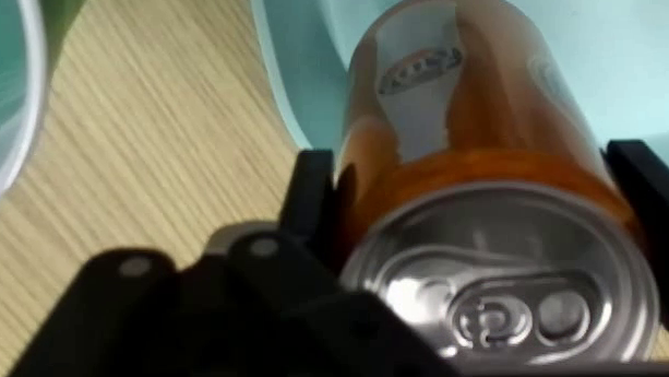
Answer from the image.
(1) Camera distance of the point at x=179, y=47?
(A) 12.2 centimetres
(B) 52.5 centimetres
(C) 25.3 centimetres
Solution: C
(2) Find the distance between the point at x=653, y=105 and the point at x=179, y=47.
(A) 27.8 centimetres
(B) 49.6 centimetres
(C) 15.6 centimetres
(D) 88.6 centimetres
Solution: C
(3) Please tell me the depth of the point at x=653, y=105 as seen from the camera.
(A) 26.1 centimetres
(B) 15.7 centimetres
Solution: A
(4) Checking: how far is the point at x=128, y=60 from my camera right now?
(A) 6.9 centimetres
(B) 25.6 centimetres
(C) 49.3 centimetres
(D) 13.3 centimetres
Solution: B
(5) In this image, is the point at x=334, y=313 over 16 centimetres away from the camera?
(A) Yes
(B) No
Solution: B
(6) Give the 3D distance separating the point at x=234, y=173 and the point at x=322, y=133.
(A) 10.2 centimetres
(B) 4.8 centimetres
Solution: B
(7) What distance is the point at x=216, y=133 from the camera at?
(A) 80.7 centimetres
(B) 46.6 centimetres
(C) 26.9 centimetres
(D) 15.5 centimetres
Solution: C
